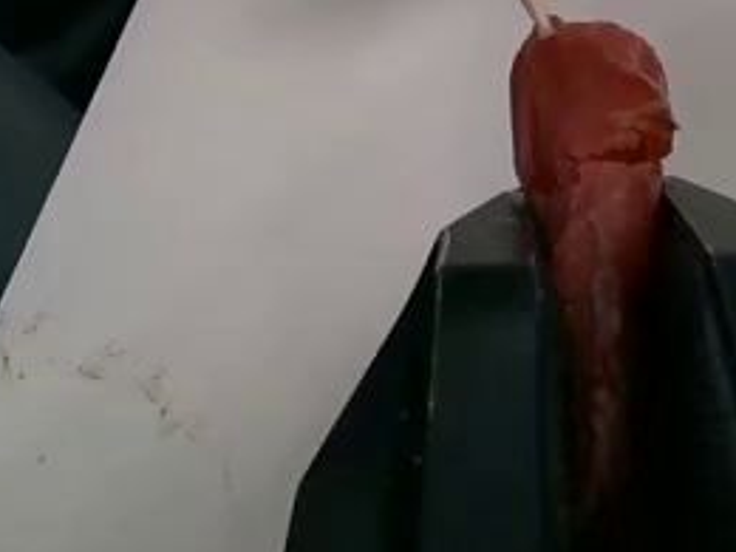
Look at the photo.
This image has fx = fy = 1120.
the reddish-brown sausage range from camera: 0.083 metres.
